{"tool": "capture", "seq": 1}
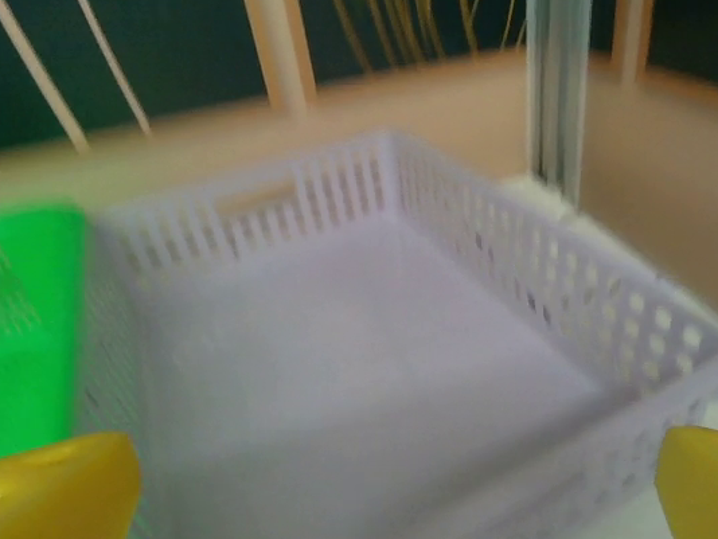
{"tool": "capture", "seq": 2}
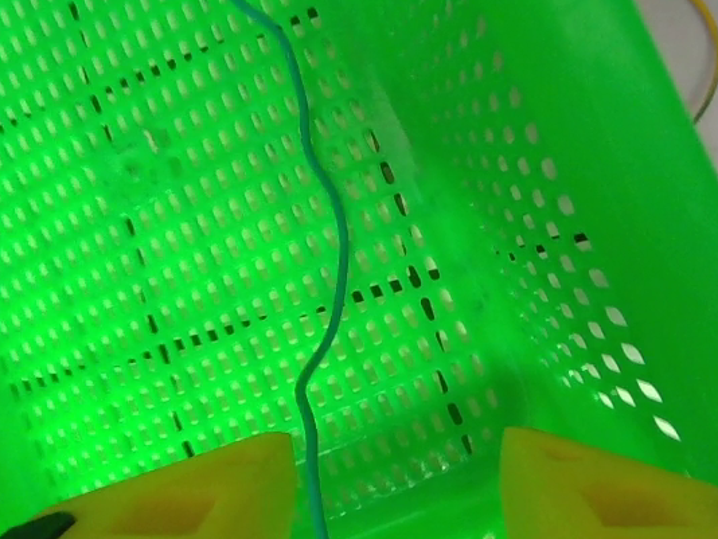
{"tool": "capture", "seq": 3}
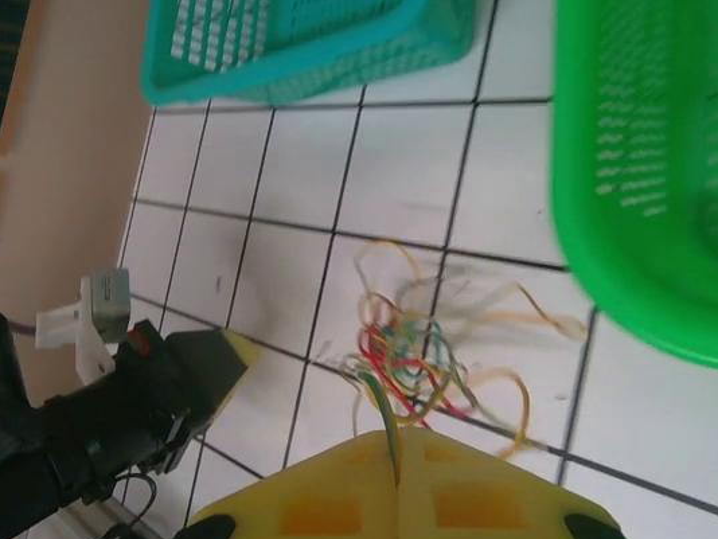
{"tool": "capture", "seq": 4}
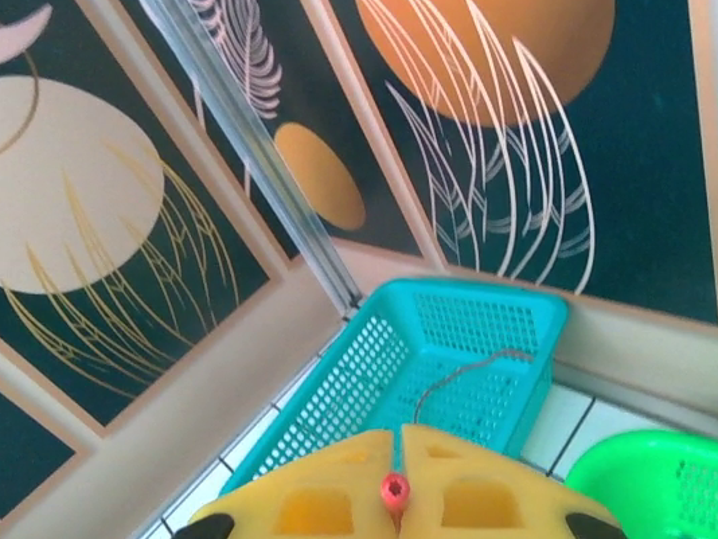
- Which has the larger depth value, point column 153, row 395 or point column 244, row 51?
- Point column 153, row 395
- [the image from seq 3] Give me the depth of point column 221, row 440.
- 18.0 inches
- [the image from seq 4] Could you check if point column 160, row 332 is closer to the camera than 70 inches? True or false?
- True
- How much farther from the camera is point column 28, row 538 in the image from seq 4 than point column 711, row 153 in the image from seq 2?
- 21.1 inches
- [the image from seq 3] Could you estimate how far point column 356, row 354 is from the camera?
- 15.0 inches
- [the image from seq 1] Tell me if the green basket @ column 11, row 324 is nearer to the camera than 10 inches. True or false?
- False
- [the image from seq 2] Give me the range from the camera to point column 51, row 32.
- 7.9 inches
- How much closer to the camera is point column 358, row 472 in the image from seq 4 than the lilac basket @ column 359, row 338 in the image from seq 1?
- 11.1 inches
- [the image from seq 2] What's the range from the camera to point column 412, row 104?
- 6.4 inches
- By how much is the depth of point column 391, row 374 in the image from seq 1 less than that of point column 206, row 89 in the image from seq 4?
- 15.8 inches
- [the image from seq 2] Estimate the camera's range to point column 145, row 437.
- 7.9 inches
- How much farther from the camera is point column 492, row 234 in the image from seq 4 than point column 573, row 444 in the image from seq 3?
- 10.9 inches
